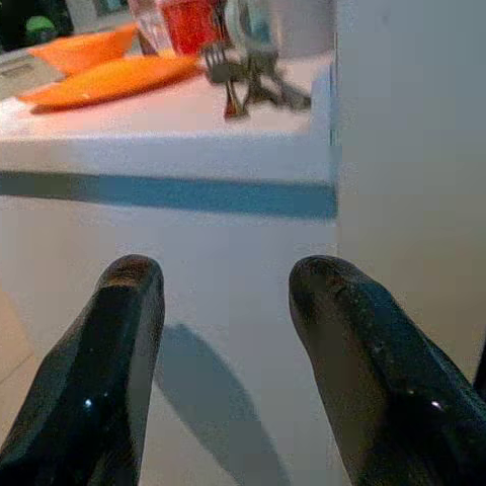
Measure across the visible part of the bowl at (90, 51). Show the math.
Physical span: about 14.4 cm
Opposite edges: (45, 61), (131, 43)
Span in pixels = sqrt((131 - 45)^2 + (61 - 43)^2) = 88 px
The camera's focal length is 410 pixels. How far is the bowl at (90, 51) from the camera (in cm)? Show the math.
Distance = focal length * physical span / span in pixels = 410 * 14.4 / 88 = 67.1 cm
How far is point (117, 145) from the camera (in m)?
0.337
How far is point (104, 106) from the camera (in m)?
0.454
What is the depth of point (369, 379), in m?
0.064
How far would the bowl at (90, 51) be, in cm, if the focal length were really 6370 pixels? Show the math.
Distance = focal length * physical span / span in pixels = 6370 * 14.4 / 88 = 1042.4 cm
